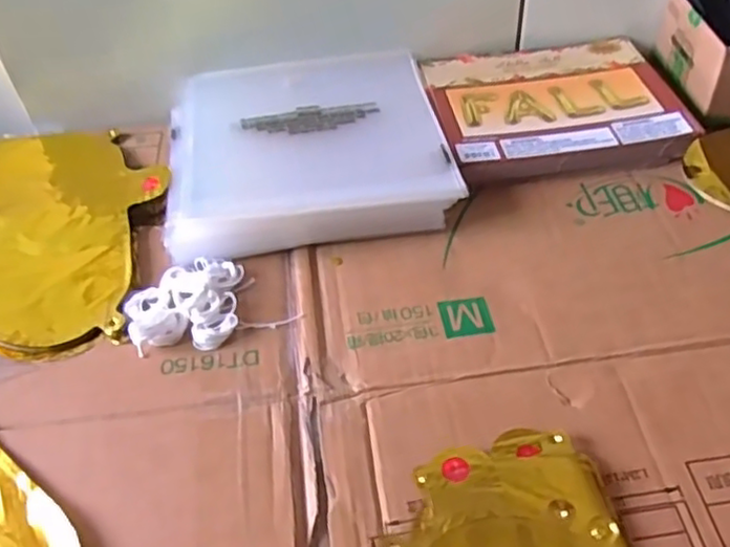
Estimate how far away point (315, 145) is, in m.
0.570
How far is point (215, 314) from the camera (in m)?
0.476
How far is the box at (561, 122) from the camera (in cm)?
62.3
